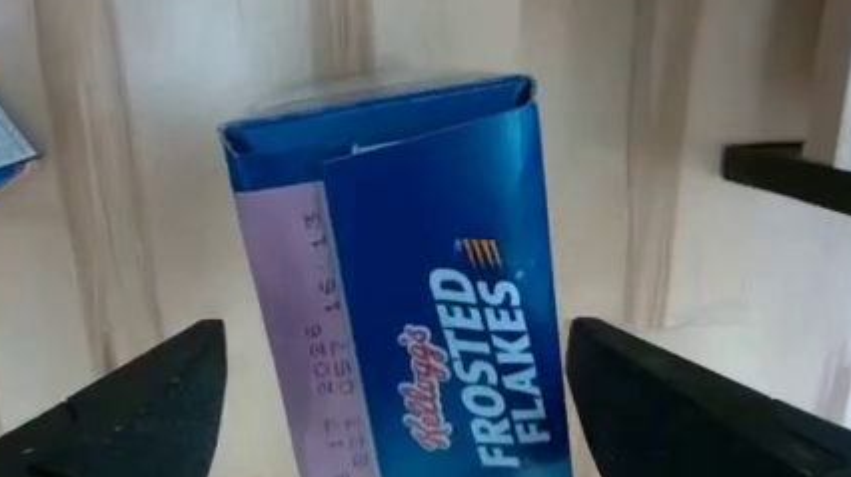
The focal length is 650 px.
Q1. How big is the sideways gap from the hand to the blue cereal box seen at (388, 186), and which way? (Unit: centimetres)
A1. 0.6 centimetres to the left.

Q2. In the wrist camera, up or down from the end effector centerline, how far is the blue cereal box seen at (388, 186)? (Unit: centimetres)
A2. 3.4 centimetres up.

